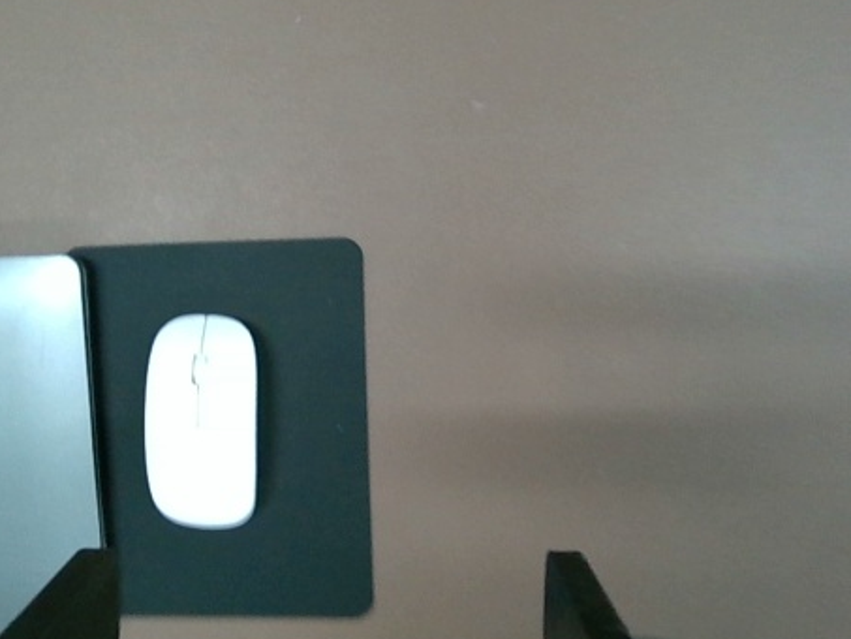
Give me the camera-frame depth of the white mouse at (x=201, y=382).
15 inches
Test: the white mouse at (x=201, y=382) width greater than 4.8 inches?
no
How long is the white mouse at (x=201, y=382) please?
5 inches
